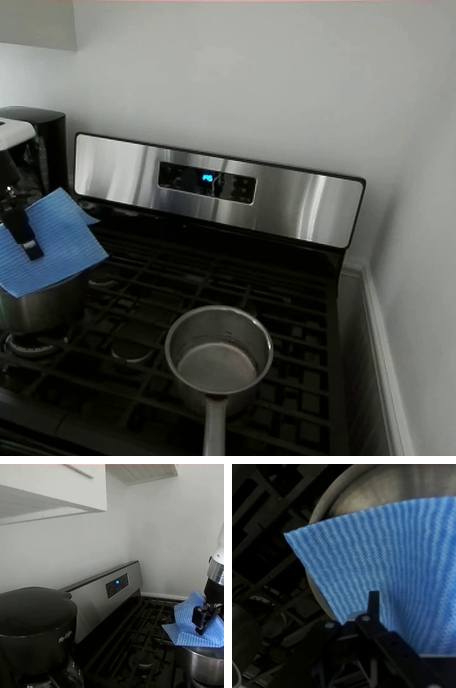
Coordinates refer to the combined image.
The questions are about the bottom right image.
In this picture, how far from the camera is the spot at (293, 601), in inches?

14.5 in

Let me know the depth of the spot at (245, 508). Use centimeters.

30.5 cm

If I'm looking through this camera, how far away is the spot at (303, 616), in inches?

15.8 in

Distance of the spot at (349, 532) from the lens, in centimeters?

16.5 cm

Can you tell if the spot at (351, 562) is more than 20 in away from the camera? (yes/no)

no

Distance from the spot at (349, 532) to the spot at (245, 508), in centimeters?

19.4 cm

